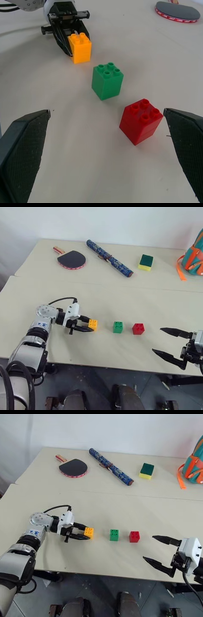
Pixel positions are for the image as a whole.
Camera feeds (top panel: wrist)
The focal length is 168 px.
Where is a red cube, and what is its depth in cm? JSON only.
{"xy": [141, 120], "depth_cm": 17.5}
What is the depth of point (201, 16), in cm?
57.0
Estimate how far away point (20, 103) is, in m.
0.224
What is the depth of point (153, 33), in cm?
42.7
